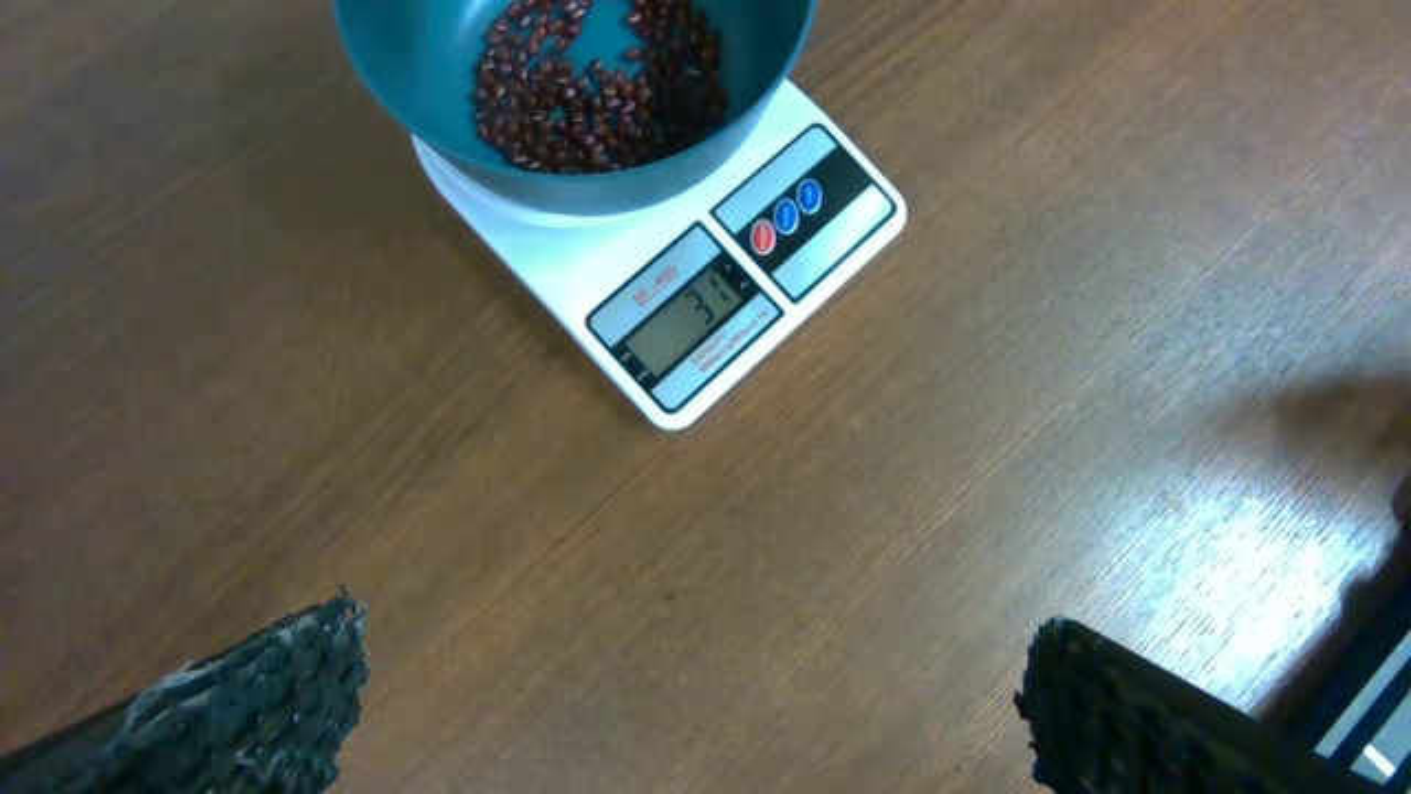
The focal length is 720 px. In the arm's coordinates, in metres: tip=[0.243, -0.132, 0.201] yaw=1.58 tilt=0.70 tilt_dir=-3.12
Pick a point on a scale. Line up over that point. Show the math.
Scale: pixel (704, 309)
Spot straight below the gripper: (707, 599)
Gap right in the picture ≈ -0.002 m
Gap up in the picture ≈ 0.121 m
Picture right, in the arm's axes = (cos(yaw), sin(yaw)) = (cos(1.58), sin(1.58)) = (-0.009, 1.000)
Picture up, in the arm's axes = (-sin(yaw), cos(yaw)) = (-1.000, -0.009)
Move = gap right × picture right + gap up × picture up = -0.002 × (-0.009, 1.000) + 0.121 × (-1.000, -0.009) = (-0.121, -0.003) m
New position = tip + move = (0.243, -0.132) + (-0.121, -0.003) = (0.122, -0.135) m
Length of the move = √((-0.121)² + (-0.003)²) = 0.121 m
Lined up before the move (within 0.02 m)? 0.121 ≥ 0.02, so no
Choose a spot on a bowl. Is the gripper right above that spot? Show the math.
Bowl: pixel (419, 80)
Spot straight below the gripper: (707, 599)
Gap right in the picture ≈ -0.114 m
Gap up in the picture ≈ 0.197 m
Picture right, in the arm's axes = (cos(yaw), sin(yaw)) = (cos(1.58), sin(1.58)) = (-0.009, 1.000)
Picture up, in the arm's axes = (-sin(yaw), cos(yaw)) = (-1.000, -0.009)
Move = gap right × picture right + gap up × picture up = -0.114 × (-0.009, 1.000) + 0.197 × (-1.000, -0.009) = (-0.196, -0.116) m
New position = tip + move = (0.243, -0.132) + (-0.196, -0.116) = (0.047, -0.248) m
Length of the move = √((-0.196)² + (-0.116)²) = 0.228 m
Lined up (within 0.02 m)? 0.228 ≥ 0.02, so no
